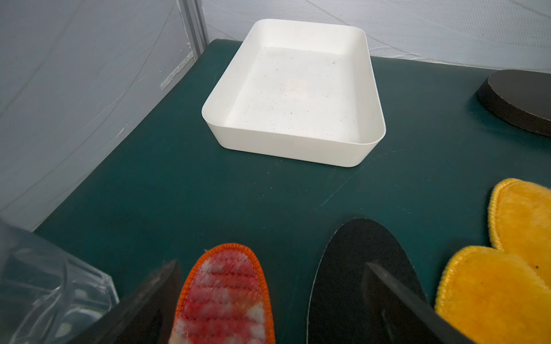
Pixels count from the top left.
Question: What's the left-right separation from the fingertips to the white storage box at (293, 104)? Answer in cm.
Answer: right 2.9 cm

Question: Are my fingertips within 20 cm of the black insole at (362, 242)?
Answer: yep

Question: Follow the gripper's pointing line: does it get within 2.6 cm of the red speckled insole at (222, 310)?
Answer: nope

Question: I'm the arm. In my wrist camera, how far is the white storage box above or below where I'm pointing? Answer in cm.
Answer: up 4.0 cm

Question: How far forward along the tool axis does the red speckled insole at (222, 310) sit relative to the gripper's fingertips? Answer in cm.
Answer: 1.2 cm

